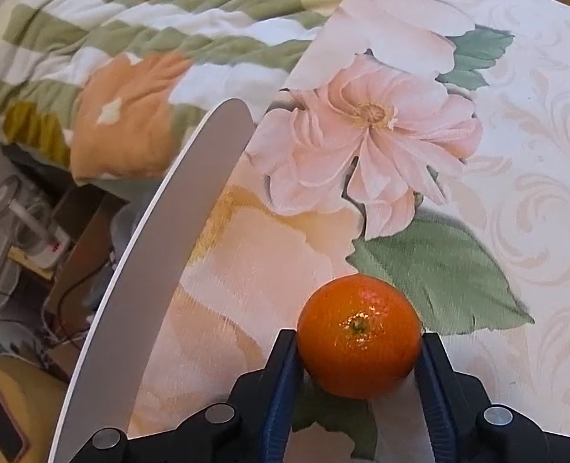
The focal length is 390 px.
[request] Give the depth of the small orange located at (358, 335) relative to the camera. Report lengths in cm. Round it.
[reply] 10 centimetres
[request] Which is at a greater distance from the camera, the spot at pixel (430, 259) or the bed located at (174, 3)?
[reply] the bed located at (174, 3)
[request] Give me the depth of the spot at pixel (319, 382). Report lengths in cm. Round it.
[reply] 11 centimetres
[request] Which is the far one, the spot at pixel (103, 356) or the spot at pixel (273, 401)?
[reply] the spot at pixel (103, 356)
[request] Could you estimate how far the spot at pixel (470, 206) is from the camera, in cm? Round it.
[reply] 14 centimetres
[request] Give me the range from the camera to the spot at pixel (293, 252). Report lengths in cm. Round it.
[reply] 15 centimetres
[request] distance from the small orange located at (358, 335) to the spot at pixel (319, 382), in cm? Round it.
[reply] 2 centimetres
[request] How far does the bed located at (174, 3) sit from the spot at pixel (103, 356), in cm? Round it.
[reply] 67 centimetres
